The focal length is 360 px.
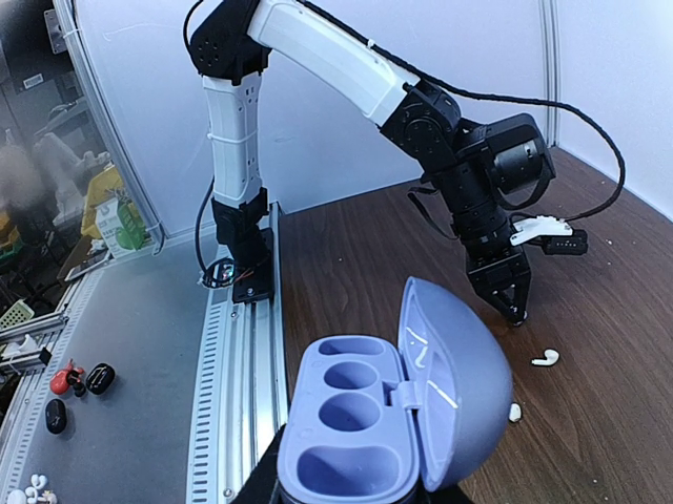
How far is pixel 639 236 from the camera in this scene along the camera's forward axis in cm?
45.2

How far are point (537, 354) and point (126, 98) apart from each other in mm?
833

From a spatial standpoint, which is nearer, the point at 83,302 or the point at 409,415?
the point at 409,415

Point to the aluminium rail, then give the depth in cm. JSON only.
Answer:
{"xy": [237, 368], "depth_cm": 44.2}

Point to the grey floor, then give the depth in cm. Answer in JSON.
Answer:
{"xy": [137, 336], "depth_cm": 53.0}

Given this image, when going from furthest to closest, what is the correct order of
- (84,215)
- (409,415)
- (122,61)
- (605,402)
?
(84,215) > (122,61) > (605,402) > (409,415)

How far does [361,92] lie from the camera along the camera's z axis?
1.055 feet

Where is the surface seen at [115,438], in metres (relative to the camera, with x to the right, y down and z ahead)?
(-0.306, 0.255, 0.368)

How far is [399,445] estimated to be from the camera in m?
0.060

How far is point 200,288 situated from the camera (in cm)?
60.4

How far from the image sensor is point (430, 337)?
7.0 centimetres

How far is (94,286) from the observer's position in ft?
2.298

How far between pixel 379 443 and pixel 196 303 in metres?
0.570

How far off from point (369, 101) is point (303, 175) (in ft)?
1.530

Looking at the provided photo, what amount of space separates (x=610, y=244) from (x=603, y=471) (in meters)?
0.367

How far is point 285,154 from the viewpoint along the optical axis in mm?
744

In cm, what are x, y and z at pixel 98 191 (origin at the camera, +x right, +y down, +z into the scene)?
(-77.0, -18.4, 94.0)

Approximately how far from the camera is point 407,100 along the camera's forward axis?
307 millimetres
